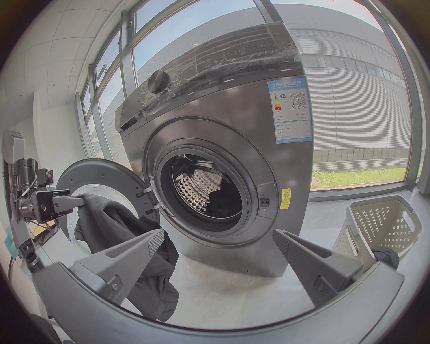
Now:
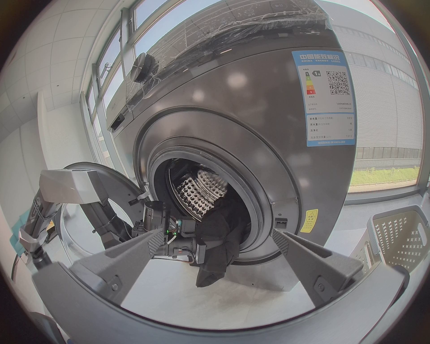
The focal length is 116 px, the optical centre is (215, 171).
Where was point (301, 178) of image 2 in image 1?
[276, 167]
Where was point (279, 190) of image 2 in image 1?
[261, 175]
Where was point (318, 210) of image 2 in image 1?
[290, 189]
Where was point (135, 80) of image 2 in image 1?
[152, 91]
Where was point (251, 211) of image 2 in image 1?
[241, 193]
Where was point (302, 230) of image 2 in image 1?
[281, 207]
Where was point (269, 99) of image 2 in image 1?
[251, 114]
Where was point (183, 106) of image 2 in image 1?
[191, 115]
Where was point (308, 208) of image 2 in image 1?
[282, 187]
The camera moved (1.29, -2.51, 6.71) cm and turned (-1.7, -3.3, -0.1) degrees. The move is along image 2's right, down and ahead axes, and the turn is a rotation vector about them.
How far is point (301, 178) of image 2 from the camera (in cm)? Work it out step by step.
Same point in image 1: (276, 167)
Lens distortion: too large to triangulate
Depth: about 12.8 cm
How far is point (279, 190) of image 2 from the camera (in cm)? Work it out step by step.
Same point in image 1: (261, 175)
Lens distortion: too large to triangulate
Depth: about 15.5 cm
